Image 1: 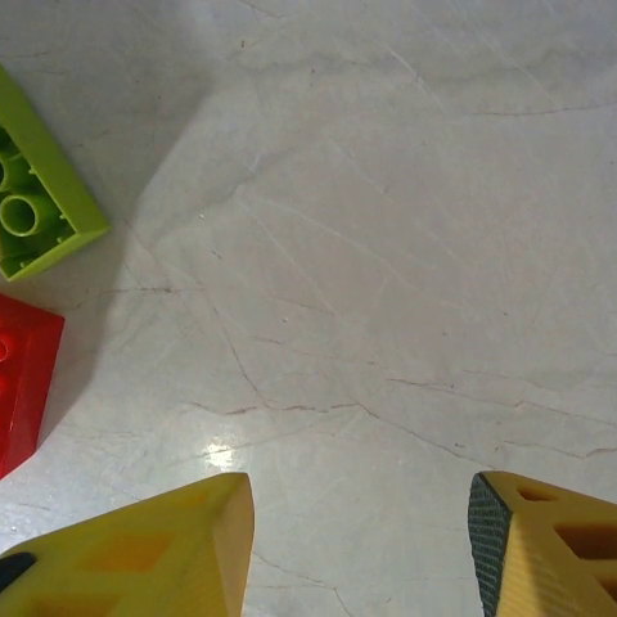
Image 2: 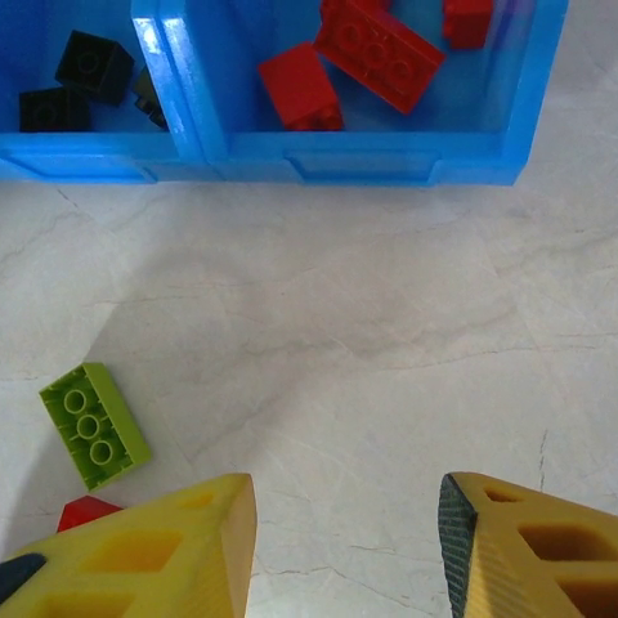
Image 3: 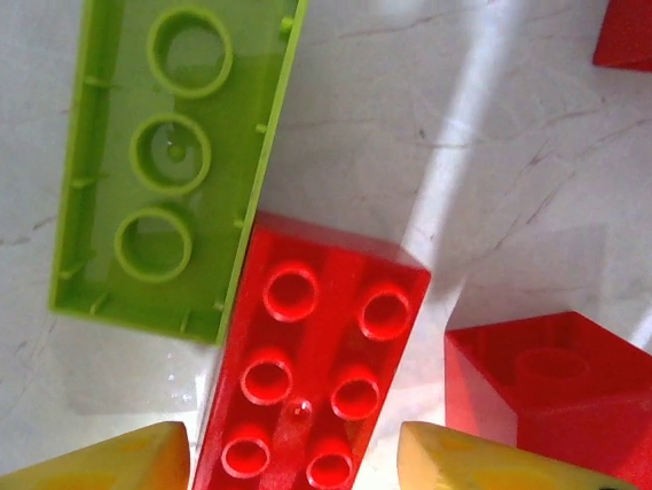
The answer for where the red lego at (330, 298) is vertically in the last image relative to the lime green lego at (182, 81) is down.
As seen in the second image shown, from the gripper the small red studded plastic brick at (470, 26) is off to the right.
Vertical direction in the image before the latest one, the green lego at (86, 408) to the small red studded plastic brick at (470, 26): up.
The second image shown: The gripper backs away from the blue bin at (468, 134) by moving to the left.
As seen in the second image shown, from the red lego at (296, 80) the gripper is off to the right.
